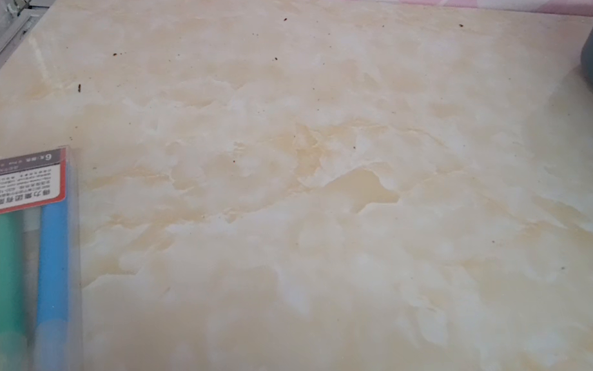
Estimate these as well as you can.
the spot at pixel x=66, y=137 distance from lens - 10.4 in.
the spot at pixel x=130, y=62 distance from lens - 12.5 in.
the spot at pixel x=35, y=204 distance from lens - 8.3 in.
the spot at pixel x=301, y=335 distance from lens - 8.1 in.
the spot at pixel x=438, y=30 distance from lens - 15.1 in.
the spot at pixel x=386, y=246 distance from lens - 9.4 in.
